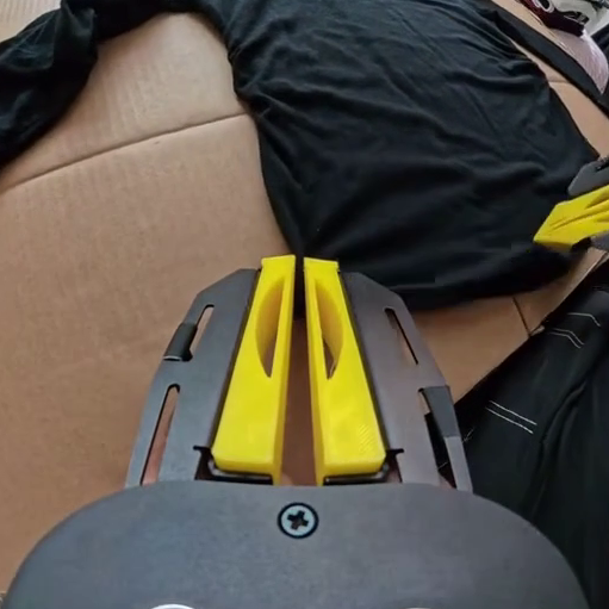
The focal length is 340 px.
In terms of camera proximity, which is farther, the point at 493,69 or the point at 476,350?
the point at 493,69

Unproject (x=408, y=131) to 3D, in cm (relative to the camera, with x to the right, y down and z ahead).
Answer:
(11.2, -17.8, 31.3)

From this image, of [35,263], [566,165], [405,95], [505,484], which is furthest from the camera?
[566,165]

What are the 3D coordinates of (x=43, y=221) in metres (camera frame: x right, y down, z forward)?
(-0.201, -0.059, 0.205)

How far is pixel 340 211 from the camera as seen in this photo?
27.0cm

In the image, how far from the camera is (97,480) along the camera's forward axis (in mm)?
188

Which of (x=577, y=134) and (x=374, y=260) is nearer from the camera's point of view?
(x=374, y=260)

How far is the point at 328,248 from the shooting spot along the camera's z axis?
26.1 centimetres

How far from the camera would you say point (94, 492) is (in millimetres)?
185

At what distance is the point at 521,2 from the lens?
0.629 m

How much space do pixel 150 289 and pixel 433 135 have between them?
0.323 m

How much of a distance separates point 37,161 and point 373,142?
309 millimetres

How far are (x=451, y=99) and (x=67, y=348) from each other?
47.9 cm

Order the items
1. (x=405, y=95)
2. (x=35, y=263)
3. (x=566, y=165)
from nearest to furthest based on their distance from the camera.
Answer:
(x=35, y=263) → (x=405, y=95) → (x=566, y=165)

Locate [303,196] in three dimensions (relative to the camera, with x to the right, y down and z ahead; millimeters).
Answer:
(0, -88, 263)

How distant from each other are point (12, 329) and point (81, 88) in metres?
0.227

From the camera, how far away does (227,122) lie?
0.262 m

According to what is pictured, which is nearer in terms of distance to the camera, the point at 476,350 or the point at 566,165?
the point at 476,350

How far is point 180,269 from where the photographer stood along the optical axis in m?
0.231

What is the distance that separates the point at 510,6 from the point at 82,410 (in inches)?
46.86

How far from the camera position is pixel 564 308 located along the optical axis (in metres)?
0.351

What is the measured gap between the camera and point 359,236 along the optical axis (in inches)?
10.66

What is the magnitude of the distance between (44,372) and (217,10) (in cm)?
40.0
